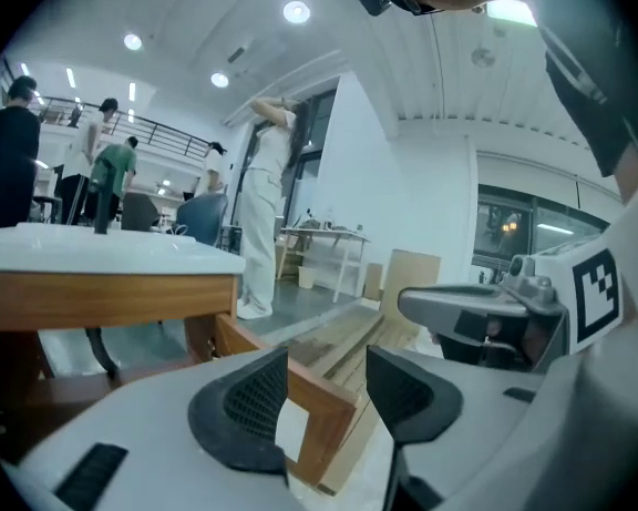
**Please tell me the depth of the point at column 366, row 224 as seen from the camera. Give it in cm.**
229 cm.

**Which is further off, the point at column 384, row 277 or the point at column 248, row 125?**
The point at column 248, row 125.

**How far is the point at column 358, row 214 from me, looking through this camera? Give it in cm.**
237 cm.

**Camera distance of the point at column 401, row 227? Give it in cm.**
202 cm.

